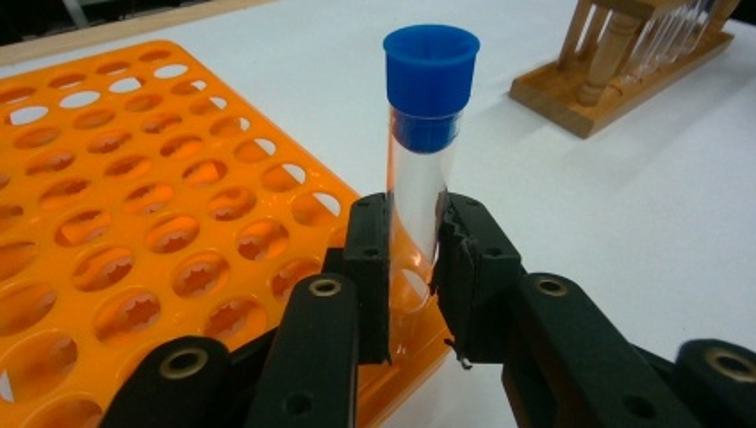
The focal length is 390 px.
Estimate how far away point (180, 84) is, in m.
0.203
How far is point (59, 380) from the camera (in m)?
0.102
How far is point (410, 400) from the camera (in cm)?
14.6
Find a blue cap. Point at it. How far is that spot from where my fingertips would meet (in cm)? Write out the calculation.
Where the fingertips would meet: at (411, 240), depth ≈ 11.4 cm
Blue cap: at (432, 50), depth ≈ 6.1 cm
Ahead = object depth - fingertip depth = 6.1 - 11.4 = -5.3 cm
Right of the fingertips ≈ -0.1 cm
Down from the fingertips ≈ -3.3 cm
Straight-line distance = √(ahead² + right² + down²) = √((-5.3)² + (-0.1)² + (-3.3)²) = 6.2 cm
